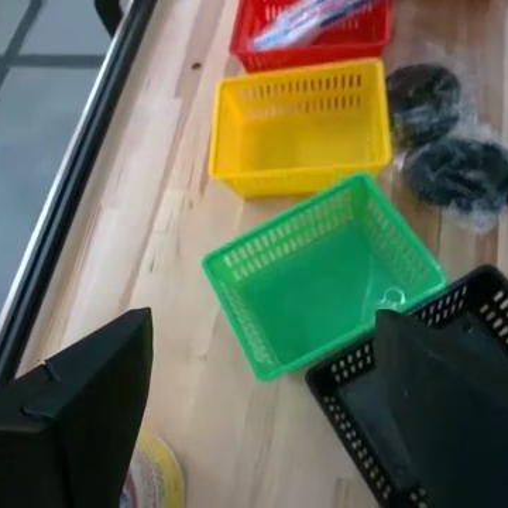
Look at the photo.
1. Checking: how far is the green basket at x=335, y=261 from my camera right now in centimetres?
39.9 cm
2. Say how far the tool tip is from the black basket at x=481, y=308. Measure in centimetres.
29.7 cm
3. The green basket at x=335, y=261 right of the gripper?
yes
